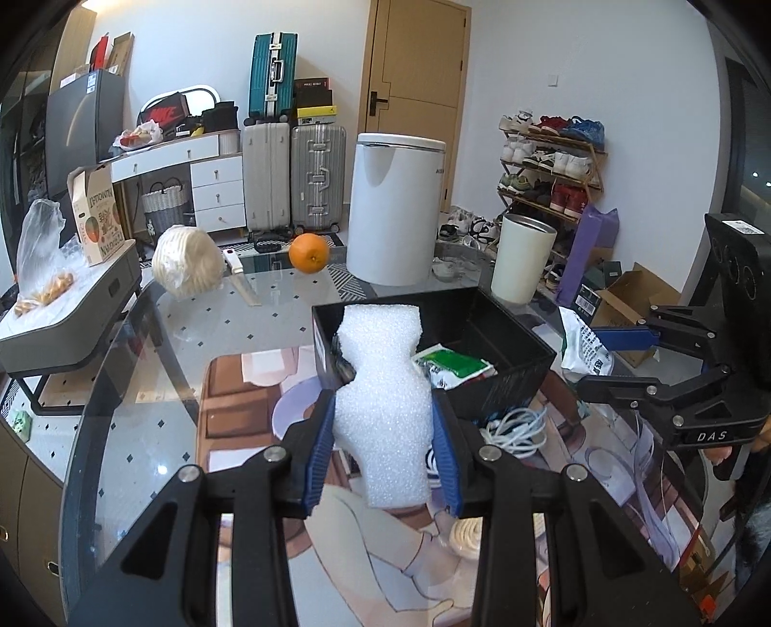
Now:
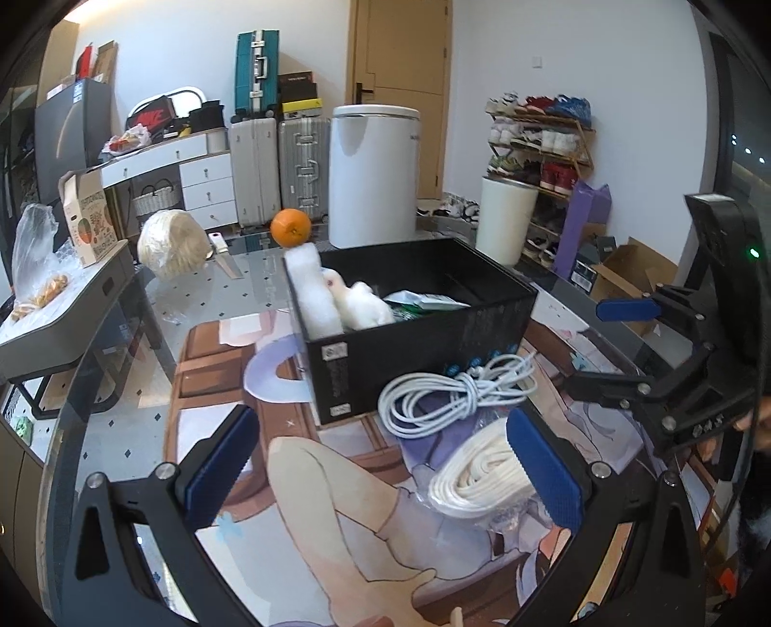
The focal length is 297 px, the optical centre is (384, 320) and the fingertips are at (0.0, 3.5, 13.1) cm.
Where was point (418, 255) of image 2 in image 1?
[447, 306]
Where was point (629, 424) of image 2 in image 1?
[624, 470]
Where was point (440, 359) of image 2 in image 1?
[464, 417]
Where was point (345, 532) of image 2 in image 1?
[376, 570]
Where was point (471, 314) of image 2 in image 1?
[497, 380]
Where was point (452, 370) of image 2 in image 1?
[473, 425]
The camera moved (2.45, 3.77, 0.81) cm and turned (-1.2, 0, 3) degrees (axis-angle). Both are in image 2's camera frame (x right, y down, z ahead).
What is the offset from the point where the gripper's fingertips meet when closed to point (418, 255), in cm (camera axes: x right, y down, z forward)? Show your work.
Match in image 1: (447, 306)
Lens distortion: small
Without the rotation = (447, 306) rotated by (1.2, 0, -3) degrees = (446, 296)
Parallax in y = 296 − 255 = 41 px
Pixels from centre = 296 − 320 = -24 px
Depth = (focal length × move down − pixels from centre × move ahead) / parallax = (297 × 3.77 − (-24) × 0.81) / 41 = (1119.69 − (-19.44)) / 41 = 1139.13 / 41 = 27.8 cm
Right of the camera ≈ 3.3 cm
Down from the camera ≈ -6.2 cm
From the fingertips = (right, down, depth) − fingertips = (3.3, -6.2, 27.8) − (0.0, 3.5, 13.1) = (3.3, -9.7, 14.7) cm
Is that point where the fingertips would close? no
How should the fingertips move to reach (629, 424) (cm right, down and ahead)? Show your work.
Match in image 1: (624, 470)
Lens distortion: too large to triangulate
Estimated depth ≈ 18.2 cm
Right of the camera ≈ 21.6 cm
Down from the camera ≈ 9.1 cm
From the fingertips = (right, down, depth) − fingertips = (21.6, 9.1, 18.2) − (0.0, 3.5, 13.1) = (21.6, 5.6, 5.1) cm
Is that point where the fingertips would close? no
